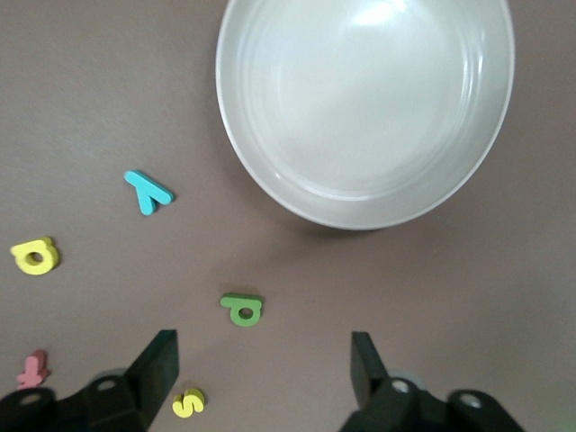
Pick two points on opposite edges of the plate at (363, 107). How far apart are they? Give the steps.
Real size ≈ 19.3 cm
Edges: (221, 114), (504, 114)
Size in the image = 504 − 221 = 283 px
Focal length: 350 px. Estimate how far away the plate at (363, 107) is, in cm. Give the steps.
Depth = focal length × real size / size in the image = 350 × 19.3 / 283 = 23.9 cm
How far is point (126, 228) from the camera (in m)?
0.258
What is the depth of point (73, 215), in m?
0.252
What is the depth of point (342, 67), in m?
0.242
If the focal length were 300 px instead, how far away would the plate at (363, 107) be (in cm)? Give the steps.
Depth = focal length × real size / size in the image = 300 × 19.3 / 283 = 20.5 cm
